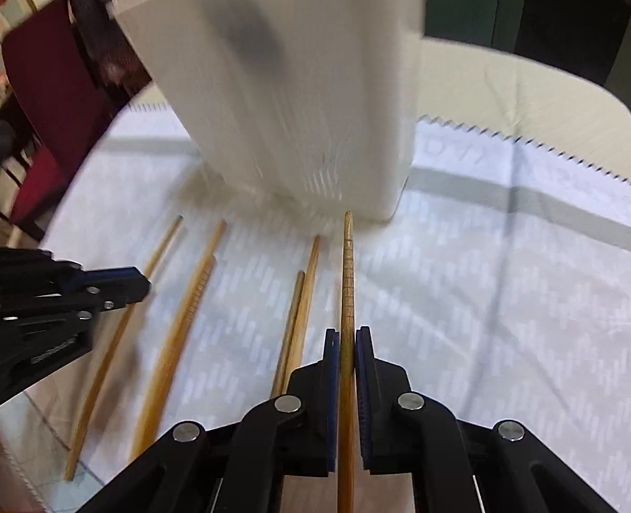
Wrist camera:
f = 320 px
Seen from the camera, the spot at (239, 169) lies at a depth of 0.208 meters.
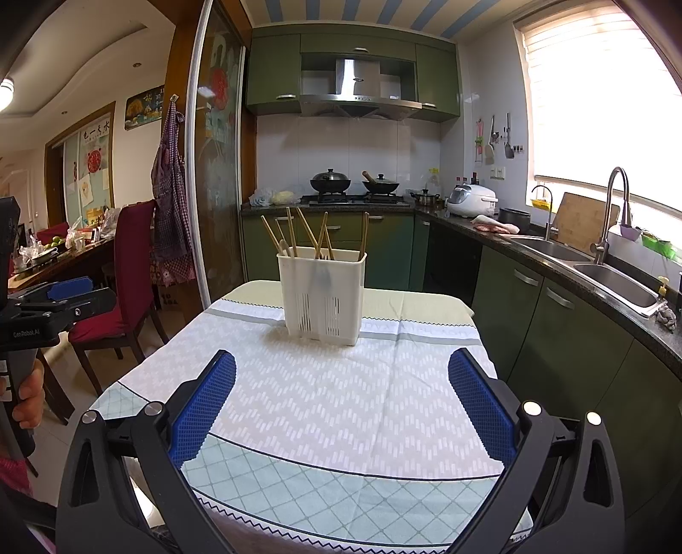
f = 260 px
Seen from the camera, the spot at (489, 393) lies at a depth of 0.074 meters.
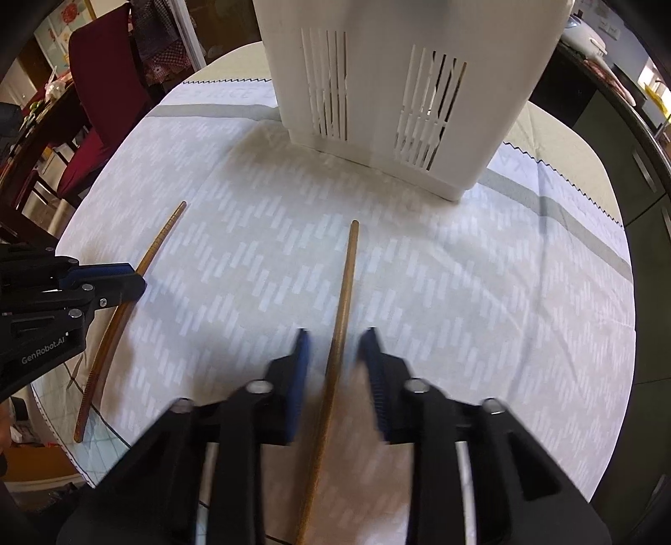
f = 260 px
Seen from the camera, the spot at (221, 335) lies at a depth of 0.131 meters.
